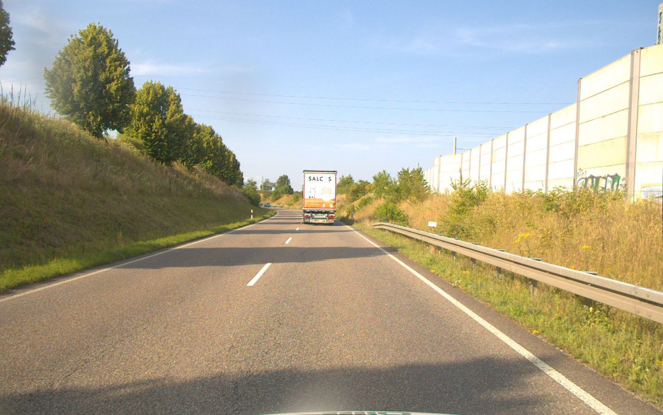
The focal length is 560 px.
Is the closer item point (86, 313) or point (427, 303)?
point (86, 313)

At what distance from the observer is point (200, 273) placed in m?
12.3

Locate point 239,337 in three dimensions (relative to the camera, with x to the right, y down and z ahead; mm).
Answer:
(-1110, 1447, 6341)

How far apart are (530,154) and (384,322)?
34857 mm

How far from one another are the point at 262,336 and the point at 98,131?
3596 centimetres

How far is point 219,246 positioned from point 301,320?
13.2 meters

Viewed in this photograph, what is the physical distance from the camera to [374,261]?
15.5m

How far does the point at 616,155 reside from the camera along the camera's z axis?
22.1m

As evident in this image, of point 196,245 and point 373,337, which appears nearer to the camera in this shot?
point 373,337

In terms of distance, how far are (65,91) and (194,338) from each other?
35522mm

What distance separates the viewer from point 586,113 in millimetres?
25114

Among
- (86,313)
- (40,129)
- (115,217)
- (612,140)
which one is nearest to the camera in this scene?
(86,313)

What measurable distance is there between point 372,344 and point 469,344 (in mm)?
1120

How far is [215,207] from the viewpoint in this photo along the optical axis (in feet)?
173

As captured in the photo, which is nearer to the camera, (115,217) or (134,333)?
(134,333)

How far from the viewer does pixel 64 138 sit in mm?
31302

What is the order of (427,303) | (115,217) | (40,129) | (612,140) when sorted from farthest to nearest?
(40,129), (115,217), (612,140), (427,303)

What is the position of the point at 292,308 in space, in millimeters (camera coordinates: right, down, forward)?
(-656, 1478, 8278)

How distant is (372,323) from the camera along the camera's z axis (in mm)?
7310

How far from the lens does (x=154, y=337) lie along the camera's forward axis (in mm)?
6400

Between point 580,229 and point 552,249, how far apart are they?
129 cm

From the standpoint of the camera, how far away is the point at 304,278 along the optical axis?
38.3 feet

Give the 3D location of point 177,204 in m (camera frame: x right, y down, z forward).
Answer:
(-11.13, 0.04, 39.01)
